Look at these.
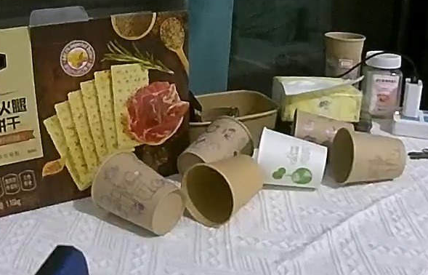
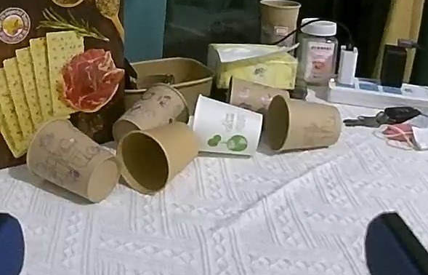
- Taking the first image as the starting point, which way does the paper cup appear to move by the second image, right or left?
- left
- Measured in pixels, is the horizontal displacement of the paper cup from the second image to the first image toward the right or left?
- right
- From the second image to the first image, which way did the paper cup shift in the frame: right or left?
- right
